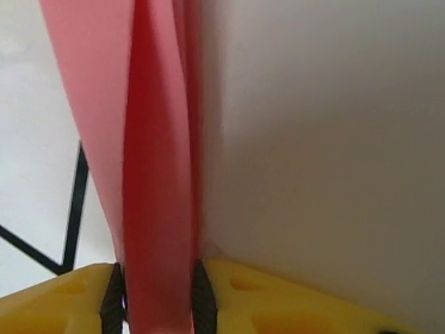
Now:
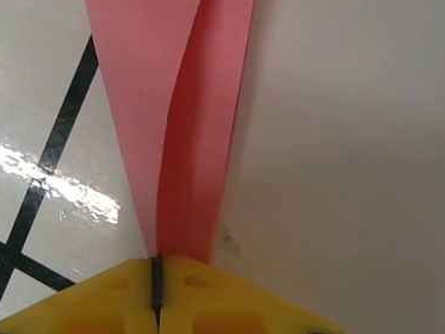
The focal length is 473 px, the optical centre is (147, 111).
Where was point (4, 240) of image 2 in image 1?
[60, 262]
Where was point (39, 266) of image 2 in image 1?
hidden
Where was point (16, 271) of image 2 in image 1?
hidden
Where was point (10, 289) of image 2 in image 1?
hidden
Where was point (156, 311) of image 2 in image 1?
on the gripper
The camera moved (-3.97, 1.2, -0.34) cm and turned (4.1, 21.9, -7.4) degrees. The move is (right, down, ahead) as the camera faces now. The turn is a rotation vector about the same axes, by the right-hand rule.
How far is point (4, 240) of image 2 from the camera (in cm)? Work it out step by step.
Match in image 1: (60, 262)
Lens distortion: small
Corrected for the turn = (60, 262) rotated by (-4.1, -21.9, 7.4) degrees = (-185, 303)
Parallax in x = -185 - 4 = -189 px
Pixels from centre = -185 - 147 = -332 px
Depth = (focal length · move right - pixels from centre · move ahead) / parallax = (473 · (-3.97) - (-332) · (-0.34)) / (-189) = (-1877.81 - 112.88) / (-189) = -1990.69 / (-189) = 10.5 cm
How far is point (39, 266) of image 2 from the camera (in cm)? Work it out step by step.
Match in image 1: hidden, so can't triangulate
Estimated depth ≈ 10.3 cm
